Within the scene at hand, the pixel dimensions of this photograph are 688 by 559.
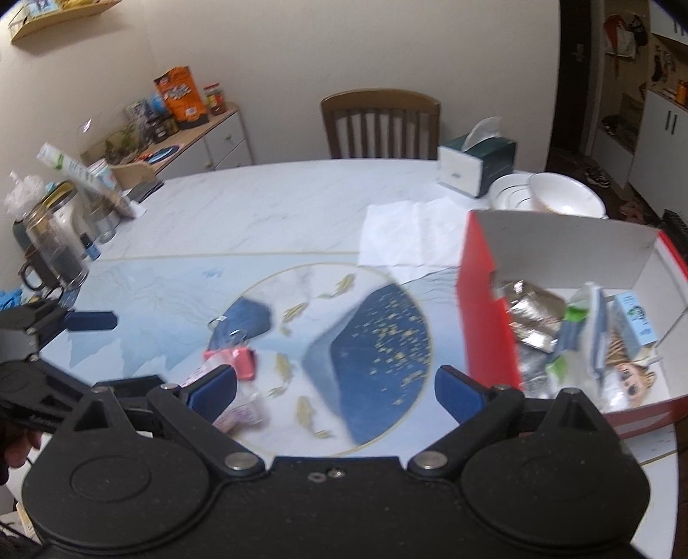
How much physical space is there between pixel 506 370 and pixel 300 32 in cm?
124.9

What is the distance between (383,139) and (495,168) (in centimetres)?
79.9

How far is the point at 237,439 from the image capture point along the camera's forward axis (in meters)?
0.27

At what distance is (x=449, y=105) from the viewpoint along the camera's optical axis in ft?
3.33

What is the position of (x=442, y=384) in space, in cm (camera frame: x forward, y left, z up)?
(12.4, -4.3, -3.7)

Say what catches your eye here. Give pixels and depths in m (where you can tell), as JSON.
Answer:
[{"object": "clip", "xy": [234, 360]}, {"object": "red box", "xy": [486, 318], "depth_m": 0.236}, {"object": "wooden chair", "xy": [381, 123], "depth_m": 1.113}]

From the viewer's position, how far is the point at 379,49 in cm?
89.9

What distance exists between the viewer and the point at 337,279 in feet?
1.30

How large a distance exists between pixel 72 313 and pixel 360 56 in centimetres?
118.4

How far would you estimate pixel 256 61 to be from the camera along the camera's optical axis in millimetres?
980

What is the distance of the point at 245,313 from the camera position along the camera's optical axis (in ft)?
1.24

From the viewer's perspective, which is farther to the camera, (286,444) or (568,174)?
(568,174)

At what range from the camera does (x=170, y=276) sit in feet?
1.47

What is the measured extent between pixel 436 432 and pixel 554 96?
4.311 feet

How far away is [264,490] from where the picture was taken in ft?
0.16

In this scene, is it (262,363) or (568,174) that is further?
(568,174)

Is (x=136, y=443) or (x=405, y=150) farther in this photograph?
(x=405, y=150)

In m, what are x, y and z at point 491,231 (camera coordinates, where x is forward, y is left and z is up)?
(0.295, -0.156, 0.064)
